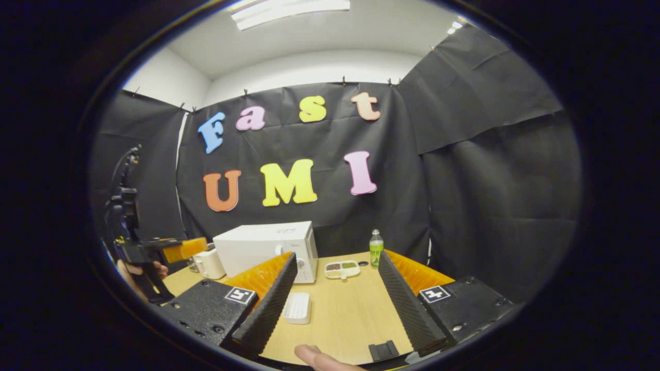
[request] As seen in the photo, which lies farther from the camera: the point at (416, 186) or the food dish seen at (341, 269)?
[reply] point at (416, 186)
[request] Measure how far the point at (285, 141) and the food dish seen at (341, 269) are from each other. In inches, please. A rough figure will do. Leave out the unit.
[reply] 36
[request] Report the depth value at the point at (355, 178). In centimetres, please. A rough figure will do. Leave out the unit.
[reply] 99
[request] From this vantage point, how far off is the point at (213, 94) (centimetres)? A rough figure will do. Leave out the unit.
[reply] 102
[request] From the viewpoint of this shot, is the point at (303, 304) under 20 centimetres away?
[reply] no
